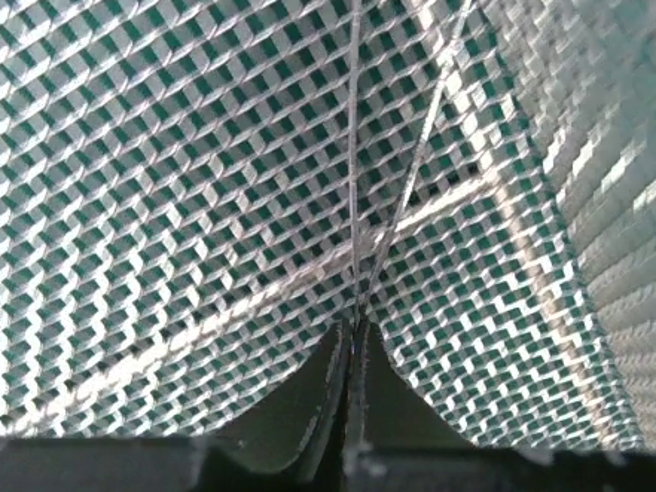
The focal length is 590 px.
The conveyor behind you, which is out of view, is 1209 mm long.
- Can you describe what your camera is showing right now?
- My dark gripper is in front of silvery metal mesh with a green surface showing through it, and thin grey strands extend from near the fingertips.
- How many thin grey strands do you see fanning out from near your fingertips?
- Two
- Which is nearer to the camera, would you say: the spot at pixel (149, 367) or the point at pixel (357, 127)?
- The point at pixel (357, 127).
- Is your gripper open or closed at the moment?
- Closed
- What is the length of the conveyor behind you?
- 1209 mm
